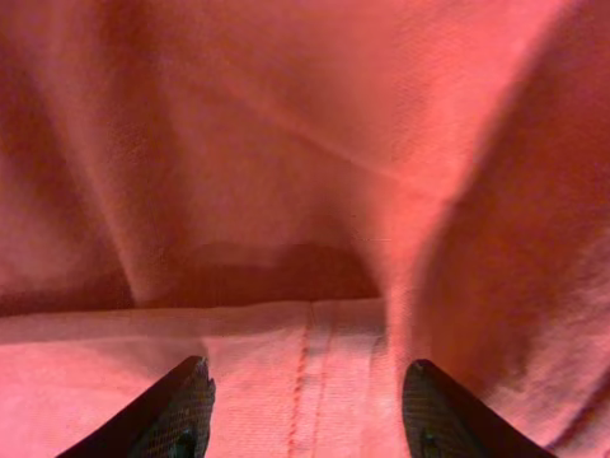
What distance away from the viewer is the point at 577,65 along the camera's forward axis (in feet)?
0.297

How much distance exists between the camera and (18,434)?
11.5 cm

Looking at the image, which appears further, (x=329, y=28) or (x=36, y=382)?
(x=36, y=382)

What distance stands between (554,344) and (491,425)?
5.7cm

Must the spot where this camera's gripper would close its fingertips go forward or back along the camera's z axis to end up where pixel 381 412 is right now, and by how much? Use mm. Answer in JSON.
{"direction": "forward", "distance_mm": 18}

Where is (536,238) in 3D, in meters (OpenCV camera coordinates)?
(0.059, 0.002, 0.103)

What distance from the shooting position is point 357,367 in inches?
4.33

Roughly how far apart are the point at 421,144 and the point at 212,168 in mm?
52

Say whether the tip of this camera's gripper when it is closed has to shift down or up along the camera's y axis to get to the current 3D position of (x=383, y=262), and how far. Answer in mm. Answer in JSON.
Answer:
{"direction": "up", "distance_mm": 26}

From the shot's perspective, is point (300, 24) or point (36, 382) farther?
point (36, 382)

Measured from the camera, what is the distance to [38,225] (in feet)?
0.344

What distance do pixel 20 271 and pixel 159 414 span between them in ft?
0.224

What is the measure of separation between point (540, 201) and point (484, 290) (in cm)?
2.6

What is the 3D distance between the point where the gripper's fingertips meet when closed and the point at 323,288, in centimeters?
2.4

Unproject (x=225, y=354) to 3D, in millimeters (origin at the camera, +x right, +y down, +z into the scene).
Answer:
(-21, 33, 110)

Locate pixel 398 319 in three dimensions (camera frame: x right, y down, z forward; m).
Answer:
(0.025, 0.024, 0.109)

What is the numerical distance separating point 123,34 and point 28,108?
2.9 cm

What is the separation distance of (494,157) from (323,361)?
0.068 metres

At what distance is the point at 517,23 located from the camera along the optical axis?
0.091m

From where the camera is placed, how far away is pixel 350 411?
0.369 ft

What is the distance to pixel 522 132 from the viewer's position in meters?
0.099

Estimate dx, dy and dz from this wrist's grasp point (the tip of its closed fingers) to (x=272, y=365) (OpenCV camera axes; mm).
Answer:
(-9, 2, 16)

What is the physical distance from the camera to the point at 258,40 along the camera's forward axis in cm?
9.3

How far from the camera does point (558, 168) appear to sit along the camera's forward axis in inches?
3.87
